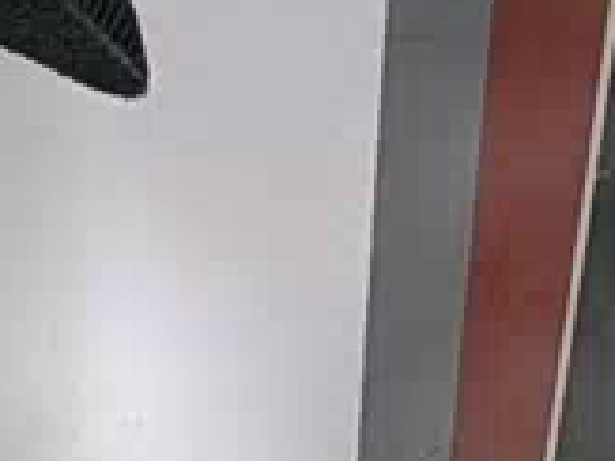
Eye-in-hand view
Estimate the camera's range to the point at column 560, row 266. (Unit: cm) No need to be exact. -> 292cm.
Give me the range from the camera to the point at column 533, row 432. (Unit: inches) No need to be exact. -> 121in.
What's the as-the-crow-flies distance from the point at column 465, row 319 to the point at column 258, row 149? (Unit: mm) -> 2054mm.
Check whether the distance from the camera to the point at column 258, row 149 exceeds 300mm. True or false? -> True.
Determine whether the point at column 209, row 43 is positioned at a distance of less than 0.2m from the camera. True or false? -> False.
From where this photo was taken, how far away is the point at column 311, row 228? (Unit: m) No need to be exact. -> 0.47m.
